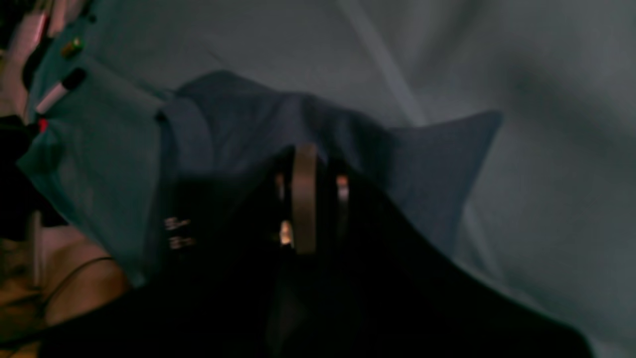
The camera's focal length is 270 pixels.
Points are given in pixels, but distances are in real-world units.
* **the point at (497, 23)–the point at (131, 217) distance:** 0.322 metres
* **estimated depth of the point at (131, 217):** 0.265 metres
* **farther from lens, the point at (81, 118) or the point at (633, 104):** the point at (81, 118)
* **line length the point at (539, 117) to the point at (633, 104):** 0.031 metres
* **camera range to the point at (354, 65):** 0.166 metres
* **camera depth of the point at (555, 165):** 0.115 metres
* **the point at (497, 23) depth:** 0.133 metres
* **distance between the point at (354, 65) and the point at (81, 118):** 0.354 metres
